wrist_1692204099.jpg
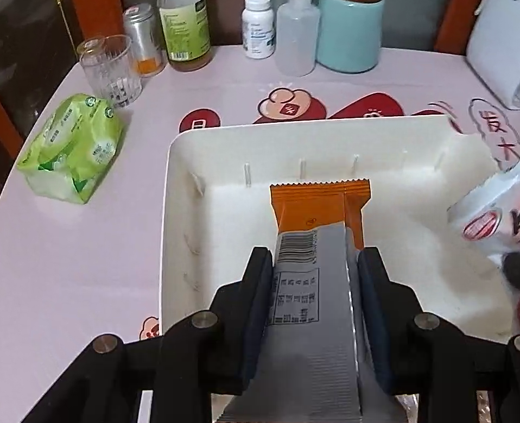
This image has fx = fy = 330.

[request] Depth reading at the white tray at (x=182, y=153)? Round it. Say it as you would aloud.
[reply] Thirty-one centimetres.
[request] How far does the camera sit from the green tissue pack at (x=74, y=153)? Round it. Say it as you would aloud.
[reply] Thirty-six centimetres.
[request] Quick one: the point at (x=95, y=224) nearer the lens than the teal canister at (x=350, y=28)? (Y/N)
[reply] Y.
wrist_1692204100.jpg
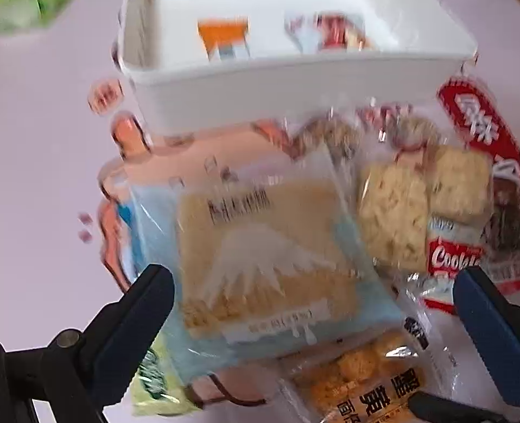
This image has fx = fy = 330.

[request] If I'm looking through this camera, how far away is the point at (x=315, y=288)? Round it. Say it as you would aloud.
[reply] Eighteen centimetres.
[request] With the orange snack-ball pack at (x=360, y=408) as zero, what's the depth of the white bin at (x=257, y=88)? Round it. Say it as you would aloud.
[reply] Six centimetres.
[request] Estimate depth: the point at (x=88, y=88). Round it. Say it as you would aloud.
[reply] Twenty-eight centimetres.
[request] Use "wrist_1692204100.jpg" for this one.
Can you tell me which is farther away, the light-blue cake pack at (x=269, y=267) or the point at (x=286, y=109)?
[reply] The point at (x=286, y=109).
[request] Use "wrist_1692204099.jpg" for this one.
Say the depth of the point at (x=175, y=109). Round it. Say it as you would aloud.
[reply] Forty-four centimetres.
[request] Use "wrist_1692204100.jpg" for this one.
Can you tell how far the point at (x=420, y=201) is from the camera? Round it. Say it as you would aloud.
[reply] Twenty-three centimetres.
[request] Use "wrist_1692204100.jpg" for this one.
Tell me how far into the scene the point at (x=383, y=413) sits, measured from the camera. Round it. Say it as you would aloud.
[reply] Seventeen centimetres.
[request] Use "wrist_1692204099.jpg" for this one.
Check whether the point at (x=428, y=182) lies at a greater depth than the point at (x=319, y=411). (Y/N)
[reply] Y.
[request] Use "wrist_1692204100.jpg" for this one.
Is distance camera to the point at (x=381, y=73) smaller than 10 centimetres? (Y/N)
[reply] N.
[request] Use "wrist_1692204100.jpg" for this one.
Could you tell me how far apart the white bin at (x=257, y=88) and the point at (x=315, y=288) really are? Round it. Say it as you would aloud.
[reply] Fourteen centimetres.
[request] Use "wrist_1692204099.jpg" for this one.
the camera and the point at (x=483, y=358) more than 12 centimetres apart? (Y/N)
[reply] N.
